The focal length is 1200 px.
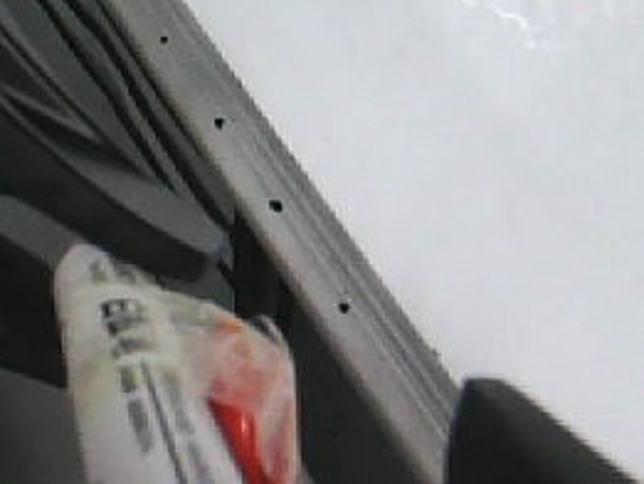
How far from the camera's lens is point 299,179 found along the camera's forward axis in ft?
0.990

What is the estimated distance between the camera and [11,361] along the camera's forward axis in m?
0.162

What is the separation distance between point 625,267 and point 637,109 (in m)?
0.032

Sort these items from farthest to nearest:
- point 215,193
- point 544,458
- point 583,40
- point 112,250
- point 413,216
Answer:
point 215,193 → point 413,216 → point 583,40 → point 112,250 → point 544,458

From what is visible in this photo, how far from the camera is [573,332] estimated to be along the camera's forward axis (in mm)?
258

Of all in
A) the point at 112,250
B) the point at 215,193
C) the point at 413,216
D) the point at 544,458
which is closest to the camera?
the point at 544,458

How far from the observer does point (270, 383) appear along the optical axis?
0.140 metres

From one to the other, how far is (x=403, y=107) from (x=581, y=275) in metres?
0.057

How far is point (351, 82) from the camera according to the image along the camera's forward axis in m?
0.294

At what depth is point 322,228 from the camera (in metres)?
0.296

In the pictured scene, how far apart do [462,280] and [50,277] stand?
12.9 cm

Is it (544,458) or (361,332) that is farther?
(361,332)

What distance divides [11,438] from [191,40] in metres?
0.933

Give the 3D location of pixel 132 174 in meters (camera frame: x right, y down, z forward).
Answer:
(-0.028, -0.010, 0.174)

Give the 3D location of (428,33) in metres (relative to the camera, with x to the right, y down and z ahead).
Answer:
(0.024, -0.048, 0.283)

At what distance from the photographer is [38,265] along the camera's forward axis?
0.542 feet

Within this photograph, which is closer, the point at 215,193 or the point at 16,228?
the point at 16,228

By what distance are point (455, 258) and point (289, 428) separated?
0.140 meters

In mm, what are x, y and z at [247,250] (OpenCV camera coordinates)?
(-19, 2, 313)

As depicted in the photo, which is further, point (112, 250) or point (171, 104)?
point (171, 104)

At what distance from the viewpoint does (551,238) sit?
262mm

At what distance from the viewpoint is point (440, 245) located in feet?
0.911

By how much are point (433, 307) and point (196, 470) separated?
0.175 metres
